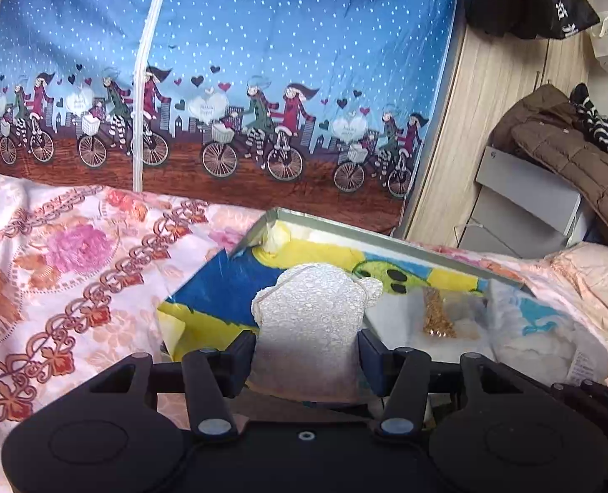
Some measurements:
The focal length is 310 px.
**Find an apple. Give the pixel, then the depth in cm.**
can't see any apple

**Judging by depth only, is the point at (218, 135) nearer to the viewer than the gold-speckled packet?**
nope

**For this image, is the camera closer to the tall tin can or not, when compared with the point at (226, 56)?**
no tall tin can in view

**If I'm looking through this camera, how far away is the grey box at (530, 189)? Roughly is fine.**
~69 cm

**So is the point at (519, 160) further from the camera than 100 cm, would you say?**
nope

